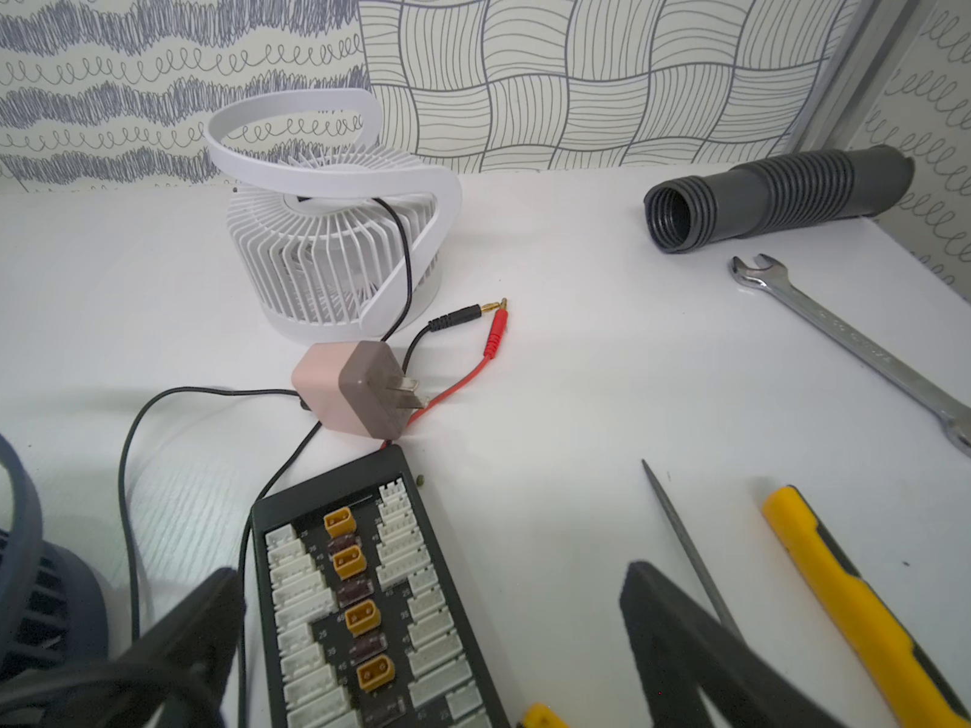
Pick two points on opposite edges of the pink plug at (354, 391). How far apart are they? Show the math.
True span ≈ 5.0 cm
Edge pixels: (317, 418), (398, 360)
Span in the image = √((398 - 317)² + (418 - 360)²) = 100 px
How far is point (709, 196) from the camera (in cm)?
26.8
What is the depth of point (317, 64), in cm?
39.0
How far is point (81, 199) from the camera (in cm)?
45.5
